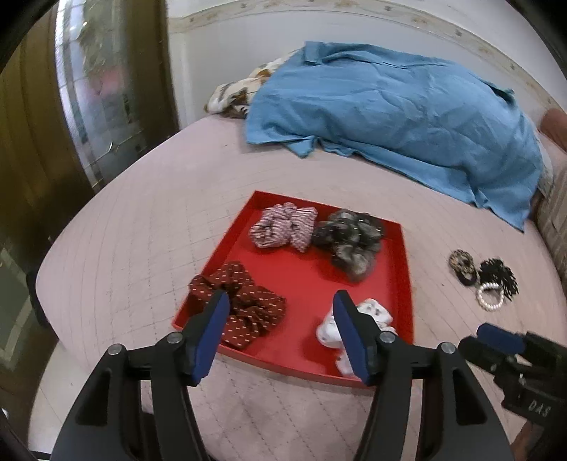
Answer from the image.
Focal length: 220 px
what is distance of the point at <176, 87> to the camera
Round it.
82 centimeters, roughly.

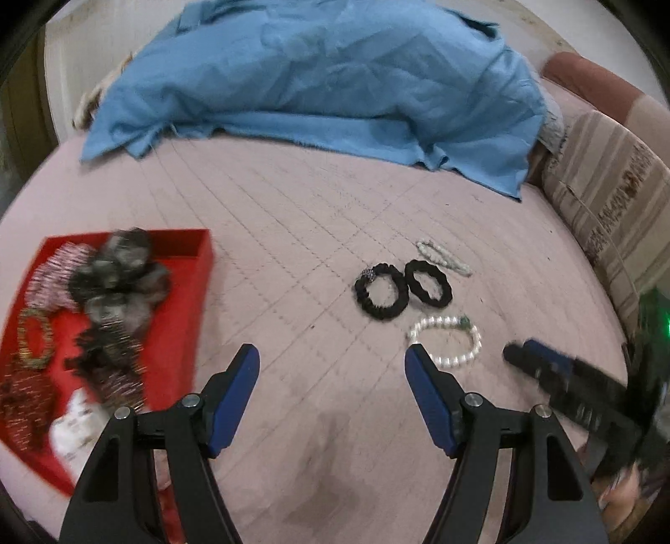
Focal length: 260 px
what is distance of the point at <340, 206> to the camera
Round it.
29 centimeters, roughly.

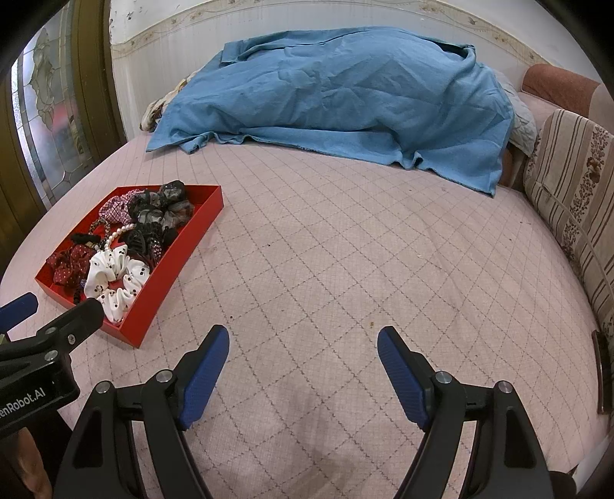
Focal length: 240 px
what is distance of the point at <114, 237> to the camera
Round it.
27 centimeters, roughly.

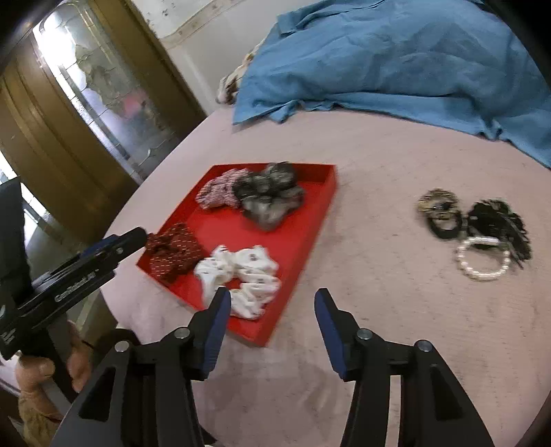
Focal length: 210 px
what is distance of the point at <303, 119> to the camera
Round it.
45 centimeters, roughly.

